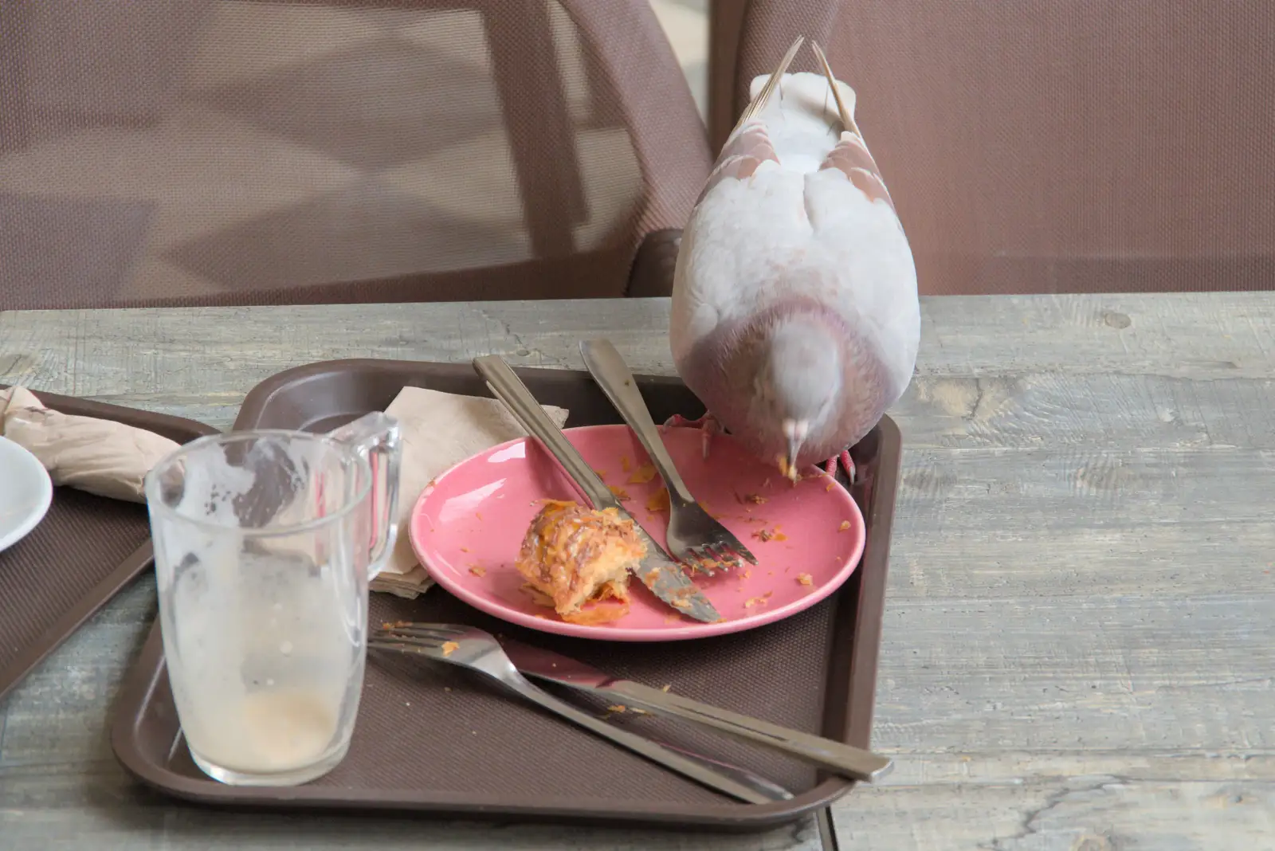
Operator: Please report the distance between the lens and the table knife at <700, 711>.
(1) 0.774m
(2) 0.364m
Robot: 1
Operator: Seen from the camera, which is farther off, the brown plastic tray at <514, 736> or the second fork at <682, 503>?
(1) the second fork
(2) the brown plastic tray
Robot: 1
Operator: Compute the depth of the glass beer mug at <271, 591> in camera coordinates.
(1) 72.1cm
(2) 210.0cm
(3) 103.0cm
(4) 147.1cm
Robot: 1
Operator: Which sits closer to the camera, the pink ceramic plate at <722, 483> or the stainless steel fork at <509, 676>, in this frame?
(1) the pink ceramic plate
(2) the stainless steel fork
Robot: 2
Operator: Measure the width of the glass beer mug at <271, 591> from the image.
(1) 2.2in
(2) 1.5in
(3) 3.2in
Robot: 3
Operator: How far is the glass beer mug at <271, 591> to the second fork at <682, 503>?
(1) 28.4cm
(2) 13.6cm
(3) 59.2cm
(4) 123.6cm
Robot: 1
